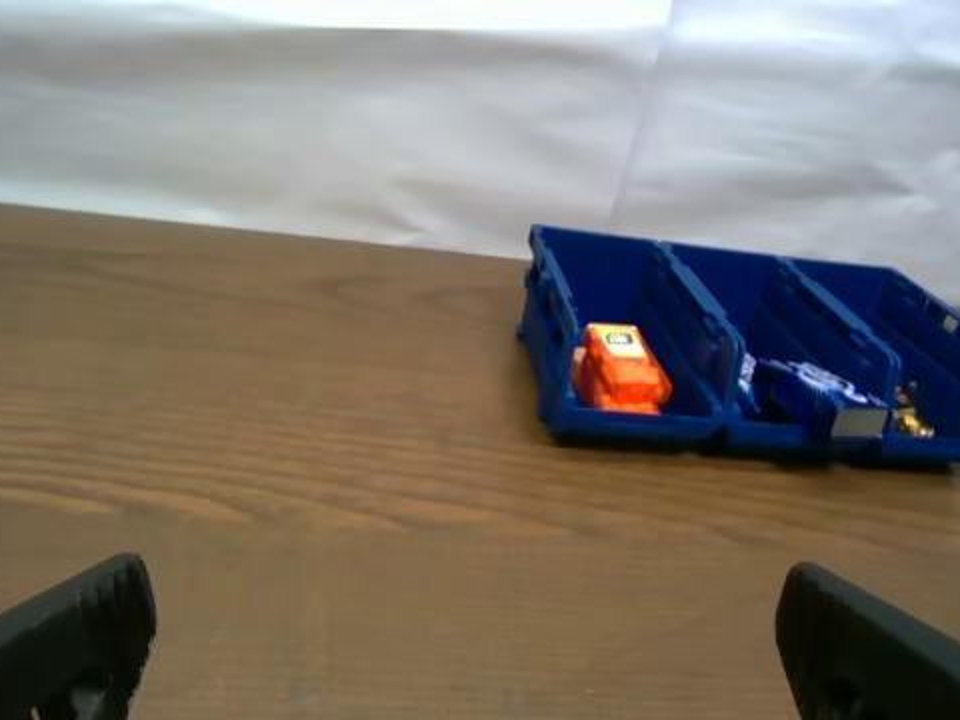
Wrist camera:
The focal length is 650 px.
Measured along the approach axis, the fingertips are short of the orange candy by 27.2 centimeters.
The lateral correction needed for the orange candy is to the right.
